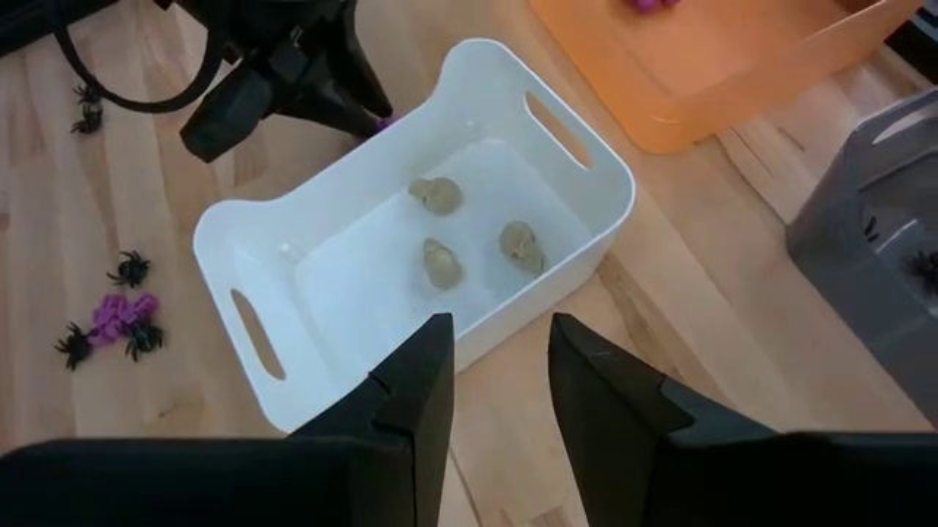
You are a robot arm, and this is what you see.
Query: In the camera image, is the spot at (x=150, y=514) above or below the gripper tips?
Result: below
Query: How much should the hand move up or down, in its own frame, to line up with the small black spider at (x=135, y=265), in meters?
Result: 0.068 m down
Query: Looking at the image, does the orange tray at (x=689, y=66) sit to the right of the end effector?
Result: yes
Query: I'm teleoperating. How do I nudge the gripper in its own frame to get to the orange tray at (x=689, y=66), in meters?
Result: 0.141 m right, then 0.066 m up, then 0.253 m forward
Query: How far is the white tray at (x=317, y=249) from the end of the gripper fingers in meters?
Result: approximately 0.236 m
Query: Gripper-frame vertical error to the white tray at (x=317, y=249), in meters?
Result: 0.049 m down
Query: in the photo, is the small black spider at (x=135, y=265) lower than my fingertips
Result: no
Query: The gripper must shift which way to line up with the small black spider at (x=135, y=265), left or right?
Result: left
